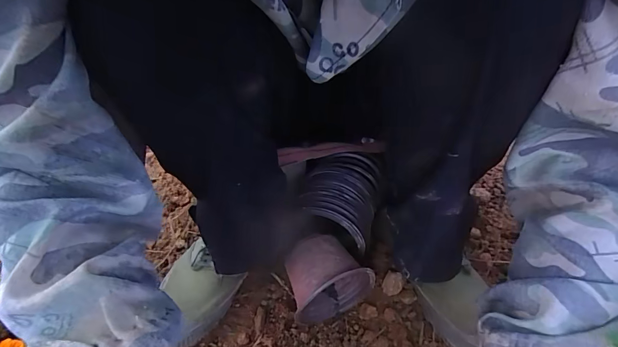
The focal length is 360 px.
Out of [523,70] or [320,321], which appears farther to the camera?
[320,321]

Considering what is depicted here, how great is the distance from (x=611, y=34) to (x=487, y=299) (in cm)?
20.2

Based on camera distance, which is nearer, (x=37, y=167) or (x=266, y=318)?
(x=37, y=167)

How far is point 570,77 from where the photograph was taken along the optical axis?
211mm

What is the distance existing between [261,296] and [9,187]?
31.2 centimetres

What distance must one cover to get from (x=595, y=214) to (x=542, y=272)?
0.06m

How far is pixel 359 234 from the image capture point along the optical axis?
42.8cm

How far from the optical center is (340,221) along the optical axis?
421mm

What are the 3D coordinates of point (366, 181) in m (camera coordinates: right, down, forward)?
(0.079, 0.011, 0.488)

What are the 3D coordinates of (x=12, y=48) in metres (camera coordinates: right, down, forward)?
(-0.161, -0.068, 0.194)

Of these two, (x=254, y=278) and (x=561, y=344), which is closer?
(x=561, y=344)

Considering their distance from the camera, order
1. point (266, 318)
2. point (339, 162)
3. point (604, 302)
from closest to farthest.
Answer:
point (604, 302) → point (266, 318) → point (339, 162)

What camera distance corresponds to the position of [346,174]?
0.48m

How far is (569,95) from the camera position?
8.49 inches

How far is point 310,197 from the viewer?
453mm

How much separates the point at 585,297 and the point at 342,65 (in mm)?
223

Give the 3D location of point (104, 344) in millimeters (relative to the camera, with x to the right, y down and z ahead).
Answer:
(-113, 95, 197)

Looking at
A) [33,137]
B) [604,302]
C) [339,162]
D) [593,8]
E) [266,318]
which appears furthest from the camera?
[339,162]

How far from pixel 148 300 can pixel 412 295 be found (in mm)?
336

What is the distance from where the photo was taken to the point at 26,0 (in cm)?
18.2

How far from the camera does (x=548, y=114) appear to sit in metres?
0.23

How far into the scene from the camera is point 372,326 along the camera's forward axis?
1.470 ft
